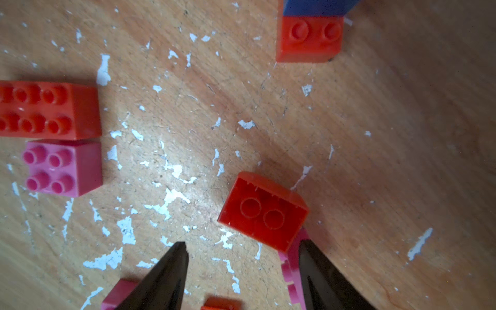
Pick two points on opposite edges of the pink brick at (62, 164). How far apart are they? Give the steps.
Real span: about 3.2 cm
Opposite edges: (62, 195), (63, 141)
Span in the image = sqrt((63 - 62)^2 + (195 - 141)^2) = 54 px
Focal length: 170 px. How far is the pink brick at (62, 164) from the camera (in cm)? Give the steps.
Depth = focal length * real span / span in the image = 170 * 3.2 / 54 = 10.1 cm
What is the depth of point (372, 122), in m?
0.12
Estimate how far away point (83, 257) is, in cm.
14.5
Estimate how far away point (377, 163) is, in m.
0.12
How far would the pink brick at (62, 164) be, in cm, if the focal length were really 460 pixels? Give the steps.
Depth = focal length * real span / span in the image = 460 * 3.2 / 54 = 27.3 cm
